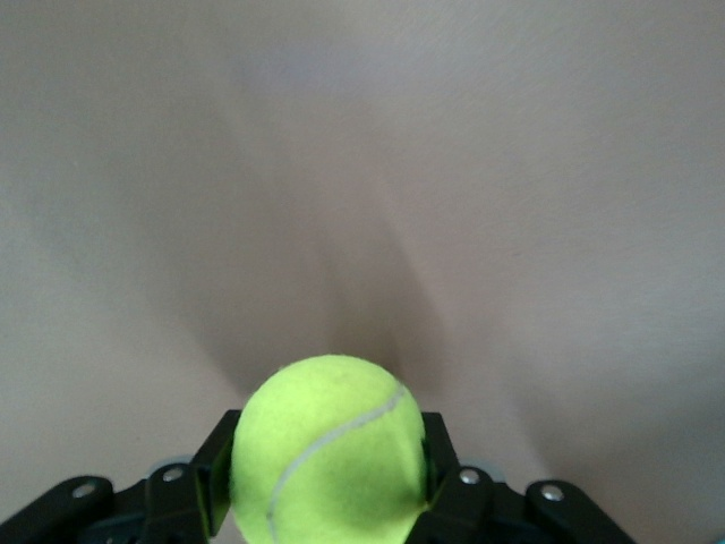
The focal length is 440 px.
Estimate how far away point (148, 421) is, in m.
0.199
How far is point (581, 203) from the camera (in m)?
0.150
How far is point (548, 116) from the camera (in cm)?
14.7
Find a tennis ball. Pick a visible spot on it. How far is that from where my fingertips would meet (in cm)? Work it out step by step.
Where the fingertips would meet: pixel (336, 433), depth ~ 16.4 cm
Tennis ball: pixel (329, 459), depth ~ 11.8 cm
Ahead = object depth - fingertip depth = 11.8 - 16.4 = -4.6 cm
Right of the fingertips ~ 0.1 cm
Down from the fingertips ~ -1.0 cm
Straight-line distance = sqrt(ahead**2 + right**2 + down**2) = sqrt((-4.6)**2 + 0.1**2 + (-1.0)**2) = 4.7 cm
